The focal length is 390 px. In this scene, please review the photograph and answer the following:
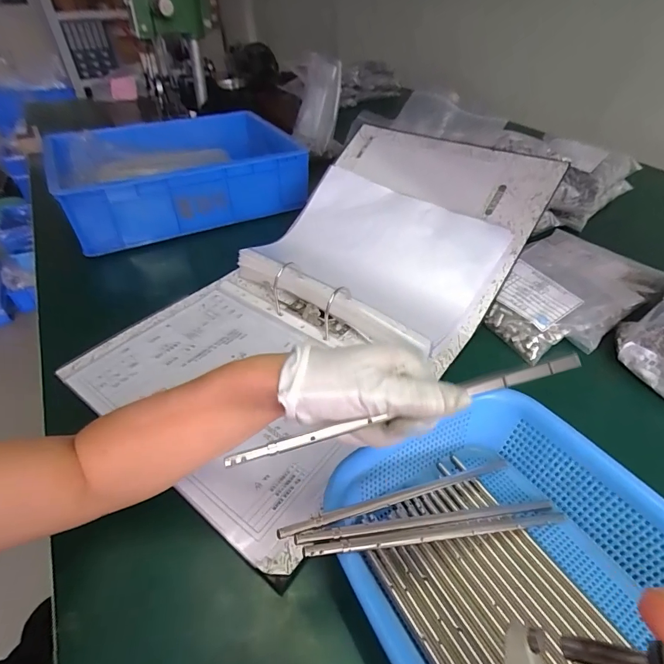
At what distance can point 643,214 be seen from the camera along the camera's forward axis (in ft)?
2.493

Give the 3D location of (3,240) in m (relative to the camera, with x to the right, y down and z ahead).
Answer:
(-1.161, -0.324, 1.375)

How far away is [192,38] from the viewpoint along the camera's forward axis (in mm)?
812

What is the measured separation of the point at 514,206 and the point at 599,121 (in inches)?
64.19

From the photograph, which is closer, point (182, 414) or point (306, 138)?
point (182, 414)

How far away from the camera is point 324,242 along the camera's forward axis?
58.3cm

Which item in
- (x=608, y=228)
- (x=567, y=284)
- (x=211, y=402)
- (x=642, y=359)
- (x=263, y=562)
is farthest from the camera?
(x=608, y=228)

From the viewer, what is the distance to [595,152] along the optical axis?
2.201 ft

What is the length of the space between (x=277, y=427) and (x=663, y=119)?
1.900 m

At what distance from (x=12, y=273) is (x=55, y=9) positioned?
4.937ft

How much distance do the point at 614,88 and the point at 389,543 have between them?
6.769ft

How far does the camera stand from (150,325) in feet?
1.588

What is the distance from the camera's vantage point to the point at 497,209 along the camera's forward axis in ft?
1.791

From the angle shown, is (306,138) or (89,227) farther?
(306,138)

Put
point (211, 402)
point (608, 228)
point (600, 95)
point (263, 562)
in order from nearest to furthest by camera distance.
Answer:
point (211, 402) < point (263, 562) < point (608, 228) < point (600, 95)

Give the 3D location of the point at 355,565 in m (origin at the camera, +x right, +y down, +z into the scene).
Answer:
(0.015, 0.146, 0.243)

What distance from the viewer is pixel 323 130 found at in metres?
0.861

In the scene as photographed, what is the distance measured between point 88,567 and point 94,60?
2654mm

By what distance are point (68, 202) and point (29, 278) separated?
1098 mm

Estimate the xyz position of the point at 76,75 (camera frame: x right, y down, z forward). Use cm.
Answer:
(-136.2, -136.9, 207.5)

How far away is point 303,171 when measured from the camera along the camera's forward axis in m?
0.682

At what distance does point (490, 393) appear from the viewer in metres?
0.340

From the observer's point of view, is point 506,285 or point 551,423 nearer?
point 551,423
